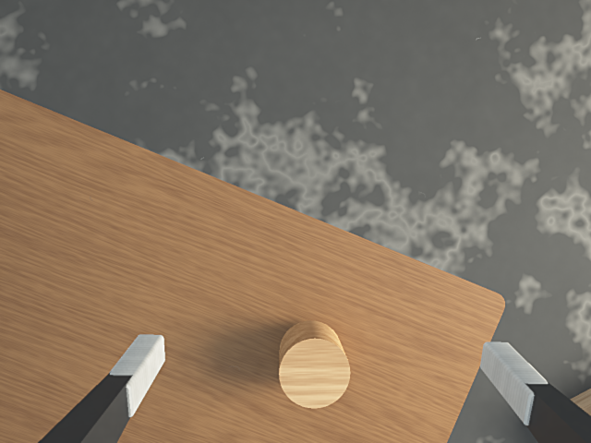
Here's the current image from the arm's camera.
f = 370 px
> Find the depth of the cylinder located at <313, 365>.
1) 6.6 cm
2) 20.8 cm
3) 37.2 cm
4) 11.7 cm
2
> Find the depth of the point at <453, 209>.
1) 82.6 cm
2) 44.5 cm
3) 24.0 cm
3
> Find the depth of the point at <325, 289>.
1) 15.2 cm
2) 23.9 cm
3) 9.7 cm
2
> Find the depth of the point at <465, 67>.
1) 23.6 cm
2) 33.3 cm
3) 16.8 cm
1
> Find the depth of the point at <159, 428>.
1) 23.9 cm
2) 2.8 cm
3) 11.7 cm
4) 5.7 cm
1
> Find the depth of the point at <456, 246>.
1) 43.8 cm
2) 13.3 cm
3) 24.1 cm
3
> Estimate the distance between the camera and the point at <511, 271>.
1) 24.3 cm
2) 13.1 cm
1
